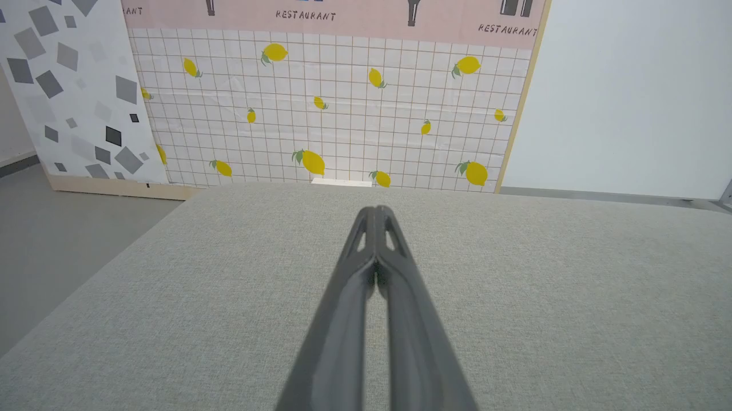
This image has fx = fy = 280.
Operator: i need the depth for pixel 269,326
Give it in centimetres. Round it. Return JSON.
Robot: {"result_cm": 24}
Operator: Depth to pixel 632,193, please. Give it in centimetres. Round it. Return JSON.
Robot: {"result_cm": 120}
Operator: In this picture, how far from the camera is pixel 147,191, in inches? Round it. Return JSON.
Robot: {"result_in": 42}
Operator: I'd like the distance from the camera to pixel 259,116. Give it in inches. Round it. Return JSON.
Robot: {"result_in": 36}
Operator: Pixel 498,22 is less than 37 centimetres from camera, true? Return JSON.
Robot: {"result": false}
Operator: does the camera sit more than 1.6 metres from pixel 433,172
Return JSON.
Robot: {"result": false}
